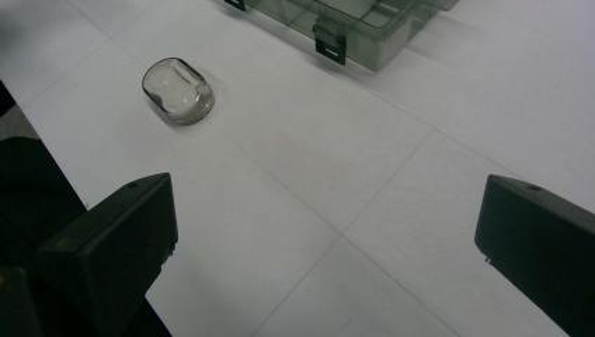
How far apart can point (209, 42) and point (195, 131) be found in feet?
0.31

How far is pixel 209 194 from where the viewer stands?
20.9cm

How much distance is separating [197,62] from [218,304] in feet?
0.65

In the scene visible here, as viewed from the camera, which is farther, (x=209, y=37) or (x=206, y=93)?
(x=209, y=37)

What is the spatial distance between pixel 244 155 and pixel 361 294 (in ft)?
0.39

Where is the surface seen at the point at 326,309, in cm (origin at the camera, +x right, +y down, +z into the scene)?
(1.6, 7.7, 16.5)

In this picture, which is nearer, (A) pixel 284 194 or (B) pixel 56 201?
(A) pixel 284 194

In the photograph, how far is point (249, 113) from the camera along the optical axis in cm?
23.3

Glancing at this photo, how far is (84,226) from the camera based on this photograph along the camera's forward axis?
0.06 metres

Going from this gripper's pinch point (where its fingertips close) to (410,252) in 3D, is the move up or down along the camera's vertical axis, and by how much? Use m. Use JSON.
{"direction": "down", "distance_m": 0.040}

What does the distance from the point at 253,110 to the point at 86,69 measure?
18.9 cm

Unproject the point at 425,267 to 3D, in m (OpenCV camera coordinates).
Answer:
(0.070, 0.054, 0.165)

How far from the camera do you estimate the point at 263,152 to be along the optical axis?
0.21m

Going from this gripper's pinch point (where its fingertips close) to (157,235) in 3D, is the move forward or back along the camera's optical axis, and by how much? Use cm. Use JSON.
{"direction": "back", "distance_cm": 3.3}

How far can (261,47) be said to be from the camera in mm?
260

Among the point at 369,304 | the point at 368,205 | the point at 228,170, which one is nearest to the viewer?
the point at 369,304

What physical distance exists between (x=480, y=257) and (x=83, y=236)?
17.7 centimetres

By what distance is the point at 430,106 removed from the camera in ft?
0.68

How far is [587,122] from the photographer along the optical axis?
0.18m

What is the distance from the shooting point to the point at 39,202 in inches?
10.78

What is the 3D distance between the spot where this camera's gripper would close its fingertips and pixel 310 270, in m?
0.08

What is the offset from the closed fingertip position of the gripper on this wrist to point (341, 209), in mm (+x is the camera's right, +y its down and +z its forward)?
(19, 19, 75)

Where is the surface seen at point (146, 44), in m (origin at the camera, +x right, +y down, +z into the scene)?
(-0.145, -0.119, 0.292)

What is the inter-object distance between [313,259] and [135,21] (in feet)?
0.98

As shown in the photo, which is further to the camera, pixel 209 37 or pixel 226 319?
pixel 209 37

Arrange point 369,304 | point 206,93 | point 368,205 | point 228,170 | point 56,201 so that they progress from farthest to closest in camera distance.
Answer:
1. point 56,201
2. point 206,93
3. point 228,170
4. point 368,205
5. point 369,304

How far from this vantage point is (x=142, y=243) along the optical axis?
0.237ft
